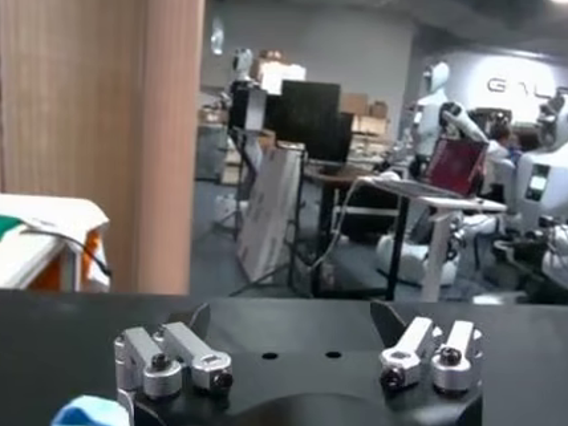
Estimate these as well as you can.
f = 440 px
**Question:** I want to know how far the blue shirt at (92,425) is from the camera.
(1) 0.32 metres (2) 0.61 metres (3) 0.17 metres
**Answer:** 1

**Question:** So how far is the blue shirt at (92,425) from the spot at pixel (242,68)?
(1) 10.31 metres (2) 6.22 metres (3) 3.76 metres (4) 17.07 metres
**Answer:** 3

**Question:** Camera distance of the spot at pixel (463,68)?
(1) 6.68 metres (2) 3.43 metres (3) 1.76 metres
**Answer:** 1

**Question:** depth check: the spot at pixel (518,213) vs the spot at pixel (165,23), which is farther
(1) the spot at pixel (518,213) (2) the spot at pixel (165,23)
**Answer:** 1

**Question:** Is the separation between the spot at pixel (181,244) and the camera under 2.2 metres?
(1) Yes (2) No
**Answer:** 1

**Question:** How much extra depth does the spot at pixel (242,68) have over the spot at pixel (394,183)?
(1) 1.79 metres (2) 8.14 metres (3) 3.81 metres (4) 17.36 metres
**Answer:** 1

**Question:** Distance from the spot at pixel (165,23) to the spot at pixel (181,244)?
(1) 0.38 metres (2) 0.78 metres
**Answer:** 2

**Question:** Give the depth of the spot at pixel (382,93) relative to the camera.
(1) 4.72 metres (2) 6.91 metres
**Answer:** 2

